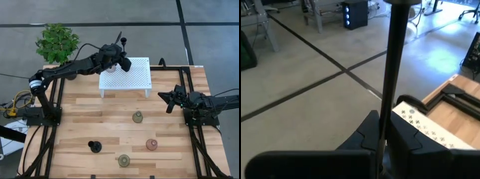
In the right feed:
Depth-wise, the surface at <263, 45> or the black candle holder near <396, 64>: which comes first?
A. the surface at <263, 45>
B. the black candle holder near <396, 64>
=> B
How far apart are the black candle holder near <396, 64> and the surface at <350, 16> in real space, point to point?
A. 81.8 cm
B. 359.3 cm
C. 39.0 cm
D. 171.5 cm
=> B
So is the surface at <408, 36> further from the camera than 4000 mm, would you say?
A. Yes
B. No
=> B
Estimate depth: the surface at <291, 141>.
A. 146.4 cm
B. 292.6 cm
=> A
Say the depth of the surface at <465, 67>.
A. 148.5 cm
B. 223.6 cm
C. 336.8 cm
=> B
